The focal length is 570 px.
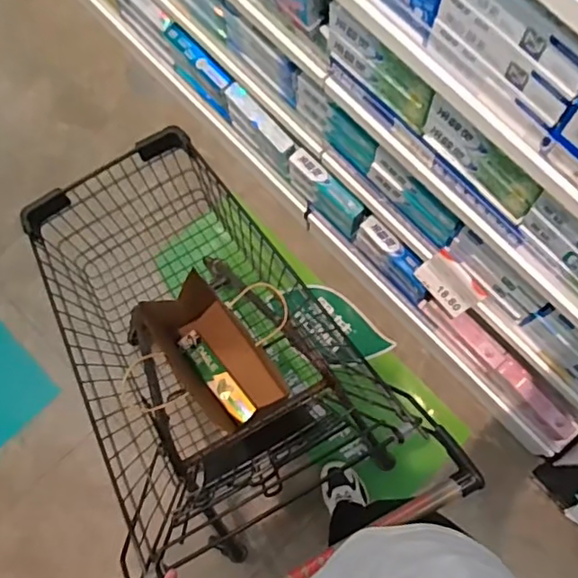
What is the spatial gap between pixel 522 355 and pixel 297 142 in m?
0.738

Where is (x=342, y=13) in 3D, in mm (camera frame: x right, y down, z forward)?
(87, -435, 1027)

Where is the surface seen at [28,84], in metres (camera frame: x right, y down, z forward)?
(-0.842, -0.632, 1.975)

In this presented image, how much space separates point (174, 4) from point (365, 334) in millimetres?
978

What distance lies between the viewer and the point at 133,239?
47.82 inches

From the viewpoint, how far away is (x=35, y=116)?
1885 mm

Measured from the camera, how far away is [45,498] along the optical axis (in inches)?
59.60

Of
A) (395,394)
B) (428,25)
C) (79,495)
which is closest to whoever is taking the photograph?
(395,394)

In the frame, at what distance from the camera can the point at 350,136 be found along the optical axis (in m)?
1.264

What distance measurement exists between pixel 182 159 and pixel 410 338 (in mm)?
797

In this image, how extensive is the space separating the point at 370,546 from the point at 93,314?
731 mm

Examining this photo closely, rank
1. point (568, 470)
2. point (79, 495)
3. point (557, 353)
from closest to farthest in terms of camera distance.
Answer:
1. point (557, 353)
2. point (568, 470)
3. point (79, 495)

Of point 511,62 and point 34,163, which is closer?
point 511,62

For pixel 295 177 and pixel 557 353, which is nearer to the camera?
pixel 557 353

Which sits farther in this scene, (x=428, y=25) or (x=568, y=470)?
(x=568, y=470)

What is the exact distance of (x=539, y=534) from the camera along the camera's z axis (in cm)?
142.7

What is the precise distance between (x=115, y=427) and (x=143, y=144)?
0.493 m

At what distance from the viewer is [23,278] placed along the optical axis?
1706mm

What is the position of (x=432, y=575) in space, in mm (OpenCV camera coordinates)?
(143, 285, 517)

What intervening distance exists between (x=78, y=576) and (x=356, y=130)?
4.625 ft

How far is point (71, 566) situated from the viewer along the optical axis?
152.6 centimetres

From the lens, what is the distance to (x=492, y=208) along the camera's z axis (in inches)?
40.35

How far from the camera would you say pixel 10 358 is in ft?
5.505
